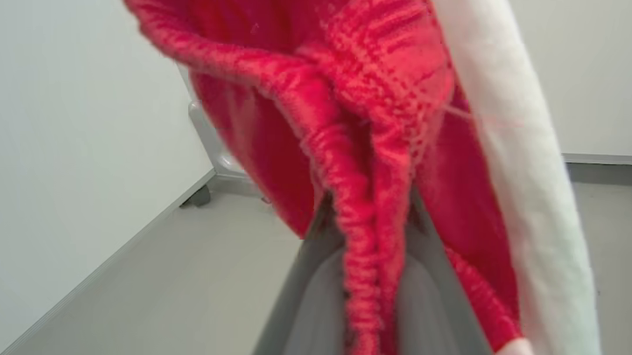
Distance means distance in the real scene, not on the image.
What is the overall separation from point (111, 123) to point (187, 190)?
0.762 ft

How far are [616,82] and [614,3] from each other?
0.433 ft

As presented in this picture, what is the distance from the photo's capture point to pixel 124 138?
0.847 metres

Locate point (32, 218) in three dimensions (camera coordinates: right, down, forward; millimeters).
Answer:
(-453, 64, 737)

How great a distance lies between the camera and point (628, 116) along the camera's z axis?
0.668 meters

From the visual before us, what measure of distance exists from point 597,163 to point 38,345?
42.54 inches

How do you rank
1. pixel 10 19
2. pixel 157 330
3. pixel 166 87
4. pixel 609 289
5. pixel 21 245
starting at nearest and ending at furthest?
pixel 609 289 → pixel 10 19 → pixel 21 245 → pixel 157 330 → pixel 166 87

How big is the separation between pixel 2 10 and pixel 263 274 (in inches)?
23.45

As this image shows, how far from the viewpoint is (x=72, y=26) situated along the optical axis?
2.394 ft

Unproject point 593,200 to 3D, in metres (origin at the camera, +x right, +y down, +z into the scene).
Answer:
(0.504, 0.044, 0.746)

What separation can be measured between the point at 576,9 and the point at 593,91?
5.71 inches

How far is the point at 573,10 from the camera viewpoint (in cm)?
61.4

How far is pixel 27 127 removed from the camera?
0.704 meters

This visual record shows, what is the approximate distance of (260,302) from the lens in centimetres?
78.6

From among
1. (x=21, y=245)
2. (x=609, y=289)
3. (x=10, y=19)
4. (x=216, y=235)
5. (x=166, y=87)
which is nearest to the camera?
(x=609, y=289)

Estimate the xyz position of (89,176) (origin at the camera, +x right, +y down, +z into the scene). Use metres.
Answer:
(-0.400, -0.004, 0.803)

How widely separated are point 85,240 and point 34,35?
1.178 feet

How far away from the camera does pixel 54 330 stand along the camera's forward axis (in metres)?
0.869

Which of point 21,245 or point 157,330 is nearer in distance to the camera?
point 21,245

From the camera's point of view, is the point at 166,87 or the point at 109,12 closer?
the point at 109,12

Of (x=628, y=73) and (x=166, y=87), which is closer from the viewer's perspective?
(x=628, y=73)

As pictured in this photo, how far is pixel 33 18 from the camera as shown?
679 millimetres

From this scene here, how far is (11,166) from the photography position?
27.48 inches
